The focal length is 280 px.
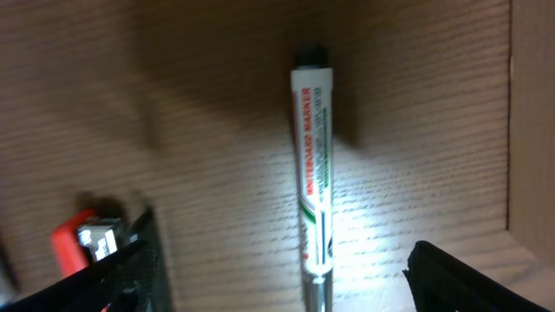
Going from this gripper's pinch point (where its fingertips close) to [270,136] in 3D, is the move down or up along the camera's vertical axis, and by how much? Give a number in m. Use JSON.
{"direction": "up", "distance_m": 0.043}

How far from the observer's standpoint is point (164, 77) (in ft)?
0.390

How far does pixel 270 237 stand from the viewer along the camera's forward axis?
0.467ft

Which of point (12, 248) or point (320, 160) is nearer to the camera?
point (320, 160)

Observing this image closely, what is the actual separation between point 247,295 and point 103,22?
0.148 metres

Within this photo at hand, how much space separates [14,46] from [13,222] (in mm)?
87

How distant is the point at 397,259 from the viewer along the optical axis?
0.145 metres

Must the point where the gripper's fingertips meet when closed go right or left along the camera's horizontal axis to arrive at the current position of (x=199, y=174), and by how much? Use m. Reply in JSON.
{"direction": "left", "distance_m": 0.037}

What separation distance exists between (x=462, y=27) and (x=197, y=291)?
0.178 m

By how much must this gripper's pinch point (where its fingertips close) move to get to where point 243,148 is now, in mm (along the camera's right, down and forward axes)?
(-16, -37, 33)

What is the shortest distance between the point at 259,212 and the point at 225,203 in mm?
17

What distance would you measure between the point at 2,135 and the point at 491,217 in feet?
0.769

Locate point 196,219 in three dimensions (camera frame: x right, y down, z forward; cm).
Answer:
(-4.2, 3.2, 14.0)

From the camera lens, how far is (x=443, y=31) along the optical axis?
111mm

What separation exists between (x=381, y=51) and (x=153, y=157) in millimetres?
110

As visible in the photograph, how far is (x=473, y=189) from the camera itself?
13.3 centimetres

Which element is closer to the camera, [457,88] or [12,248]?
[457,88]

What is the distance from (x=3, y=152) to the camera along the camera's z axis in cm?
13.0

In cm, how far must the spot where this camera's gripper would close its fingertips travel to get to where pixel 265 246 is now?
5.1

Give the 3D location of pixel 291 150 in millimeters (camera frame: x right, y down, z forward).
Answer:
(5, -3, 128)

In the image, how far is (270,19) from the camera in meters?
0.111

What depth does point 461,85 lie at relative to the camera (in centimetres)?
11.8

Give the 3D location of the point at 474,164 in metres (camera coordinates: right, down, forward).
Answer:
(0.090, 0.004, 0.129)

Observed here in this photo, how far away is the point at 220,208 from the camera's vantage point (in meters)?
0.138

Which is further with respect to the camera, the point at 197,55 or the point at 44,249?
the point at 44,249
